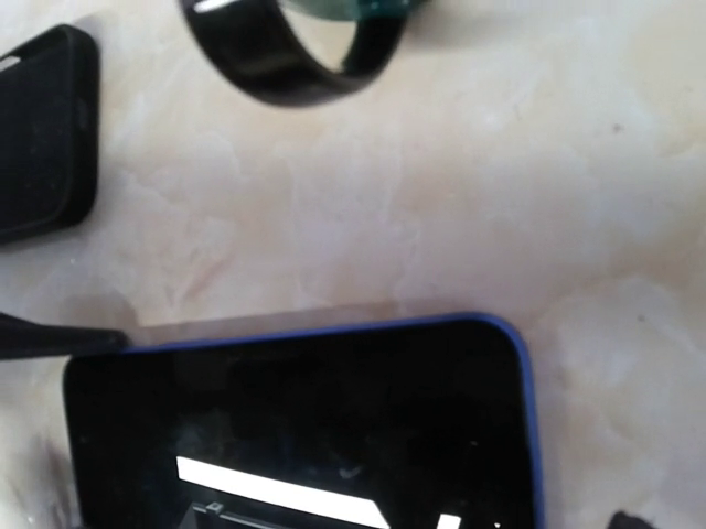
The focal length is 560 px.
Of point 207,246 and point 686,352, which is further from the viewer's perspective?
point 207,246

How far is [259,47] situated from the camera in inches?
3.08

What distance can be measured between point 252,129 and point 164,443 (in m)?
0.10

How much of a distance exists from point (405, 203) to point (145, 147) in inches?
3.64

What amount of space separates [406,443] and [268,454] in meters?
0.04

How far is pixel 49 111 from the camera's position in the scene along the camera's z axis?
0.19m

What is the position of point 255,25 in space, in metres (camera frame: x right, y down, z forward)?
(-0.013, -0.034, 0.075)

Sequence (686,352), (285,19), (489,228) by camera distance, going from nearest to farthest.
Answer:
(285,19)
(686,352)
(489,228)

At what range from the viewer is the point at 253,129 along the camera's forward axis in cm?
15.6

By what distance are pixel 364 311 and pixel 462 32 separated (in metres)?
0.07

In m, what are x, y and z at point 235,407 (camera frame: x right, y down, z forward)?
(-0.030, 0.038, 0.146)

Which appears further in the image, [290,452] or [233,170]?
[233,170]

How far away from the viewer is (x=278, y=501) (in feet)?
0.46

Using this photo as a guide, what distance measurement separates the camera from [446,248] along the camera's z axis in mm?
130

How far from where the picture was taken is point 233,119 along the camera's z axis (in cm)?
16.0

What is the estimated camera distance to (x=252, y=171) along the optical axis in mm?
155

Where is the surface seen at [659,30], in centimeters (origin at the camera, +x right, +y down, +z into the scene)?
(6.9, -5.2, 11.0)

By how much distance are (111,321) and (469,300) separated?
11.8cm

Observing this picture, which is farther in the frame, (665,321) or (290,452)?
(290,452)

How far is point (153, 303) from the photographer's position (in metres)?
0.17

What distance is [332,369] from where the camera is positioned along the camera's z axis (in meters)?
0.14

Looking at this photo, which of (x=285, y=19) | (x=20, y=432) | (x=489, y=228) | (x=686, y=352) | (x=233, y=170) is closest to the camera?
(x=285, y=19)
